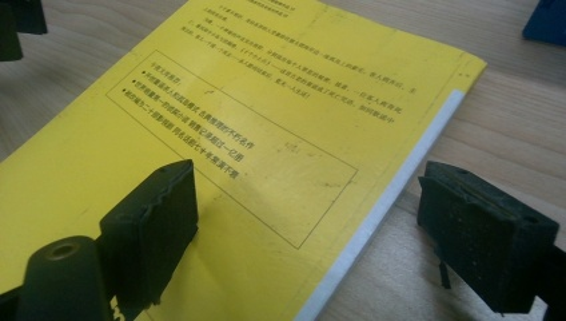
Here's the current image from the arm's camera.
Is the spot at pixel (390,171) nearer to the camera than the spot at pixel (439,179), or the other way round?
the spot at pixel (439,179)
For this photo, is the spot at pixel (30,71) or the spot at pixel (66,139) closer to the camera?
the spot at pixel (66,139)
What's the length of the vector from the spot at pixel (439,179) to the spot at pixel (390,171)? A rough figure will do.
21 mm
